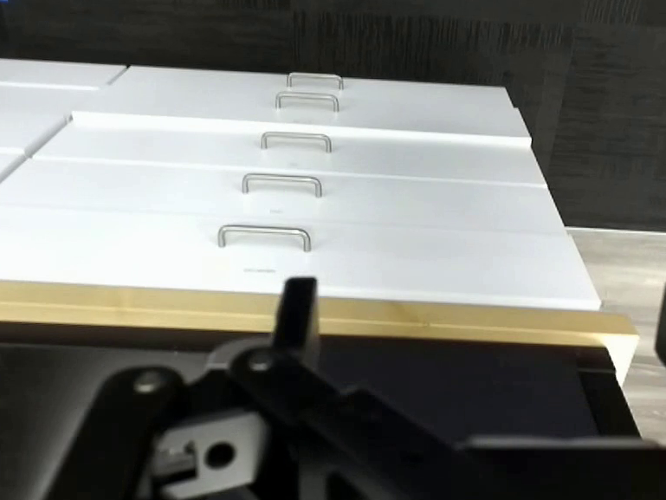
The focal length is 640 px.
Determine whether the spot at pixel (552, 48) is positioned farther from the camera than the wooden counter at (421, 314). Yes.
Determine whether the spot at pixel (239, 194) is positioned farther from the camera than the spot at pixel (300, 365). Yes.
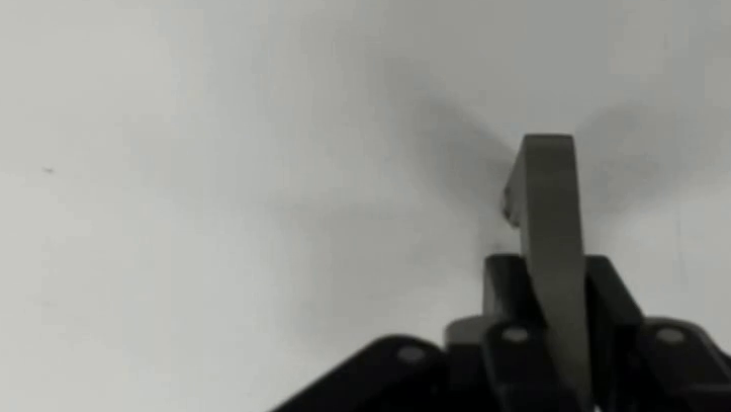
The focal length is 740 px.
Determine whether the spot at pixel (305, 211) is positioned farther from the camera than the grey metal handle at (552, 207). Yes.
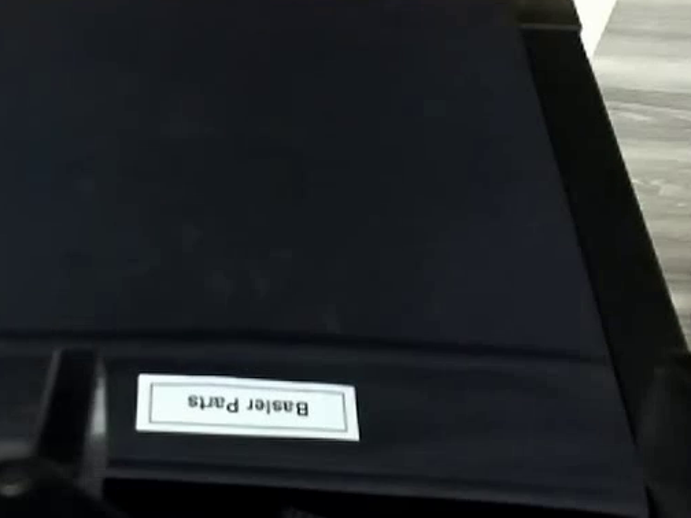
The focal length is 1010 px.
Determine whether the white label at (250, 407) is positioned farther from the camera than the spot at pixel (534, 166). No.
